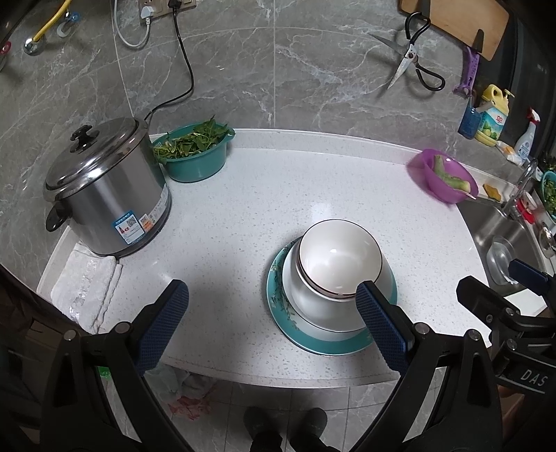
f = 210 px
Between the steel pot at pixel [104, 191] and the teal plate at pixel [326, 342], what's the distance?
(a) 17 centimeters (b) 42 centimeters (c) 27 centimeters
b
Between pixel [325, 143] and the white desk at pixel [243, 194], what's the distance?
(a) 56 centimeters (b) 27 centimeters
b
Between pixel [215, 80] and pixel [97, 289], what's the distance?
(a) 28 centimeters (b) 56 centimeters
b
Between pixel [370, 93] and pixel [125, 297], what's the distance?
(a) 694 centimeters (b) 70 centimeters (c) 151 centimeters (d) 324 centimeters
b
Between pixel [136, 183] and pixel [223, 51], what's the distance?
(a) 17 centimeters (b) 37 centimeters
b
